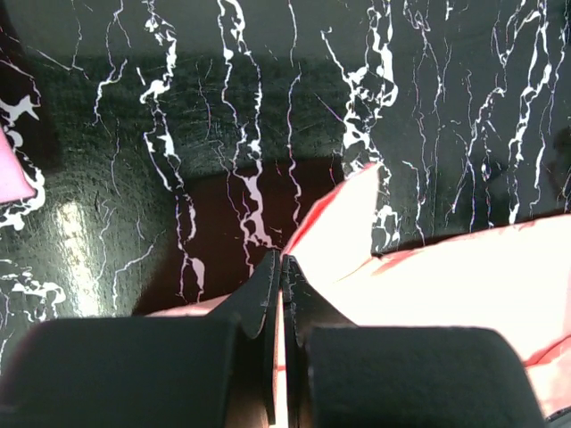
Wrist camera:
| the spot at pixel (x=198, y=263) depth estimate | 10.8 inches |
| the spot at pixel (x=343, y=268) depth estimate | 12.8 inches |
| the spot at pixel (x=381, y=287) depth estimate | 13.3 inches |
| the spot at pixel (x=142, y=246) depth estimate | 10.1 inches |
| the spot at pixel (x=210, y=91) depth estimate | 9.9 inches |
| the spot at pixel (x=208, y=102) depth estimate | 10.0 inches |
